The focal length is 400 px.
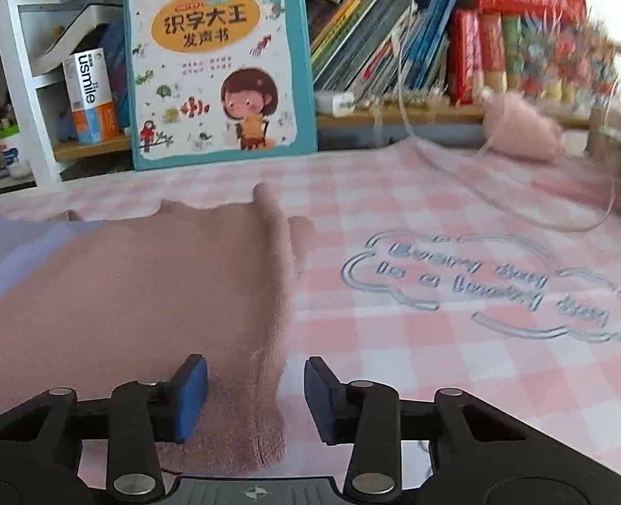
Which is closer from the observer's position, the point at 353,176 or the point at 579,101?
the point at 353,176

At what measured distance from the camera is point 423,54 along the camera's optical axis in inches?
20.04

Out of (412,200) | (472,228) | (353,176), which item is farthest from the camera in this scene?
(353,176)

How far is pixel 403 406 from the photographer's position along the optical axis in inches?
3.49

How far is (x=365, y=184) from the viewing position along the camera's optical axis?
383 millimetres

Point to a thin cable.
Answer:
[476,191]

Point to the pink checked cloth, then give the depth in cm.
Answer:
(430,342), 19.6 cm

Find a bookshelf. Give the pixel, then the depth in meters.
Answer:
(430,33), 0.495 meters

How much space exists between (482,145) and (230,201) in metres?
0.319

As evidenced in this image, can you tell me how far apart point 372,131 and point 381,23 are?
0.531 ft

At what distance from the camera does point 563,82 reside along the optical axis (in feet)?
1.521

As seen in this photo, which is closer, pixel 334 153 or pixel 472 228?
pixel 472 228

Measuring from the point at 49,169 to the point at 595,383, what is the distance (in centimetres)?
67.4

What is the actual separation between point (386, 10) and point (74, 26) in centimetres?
44.1

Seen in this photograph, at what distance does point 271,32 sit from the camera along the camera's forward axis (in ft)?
1.474

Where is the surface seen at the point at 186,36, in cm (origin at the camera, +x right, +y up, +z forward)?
(-15.0, 28.0, 45.2)

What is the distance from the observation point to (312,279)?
0.252m

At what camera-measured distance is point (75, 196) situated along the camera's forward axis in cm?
44.6

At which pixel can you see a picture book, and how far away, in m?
[218,60], 0.460 m

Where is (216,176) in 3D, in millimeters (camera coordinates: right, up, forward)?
(-103, 85, 438)

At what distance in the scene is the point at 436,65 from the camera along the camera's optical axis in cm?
51.2
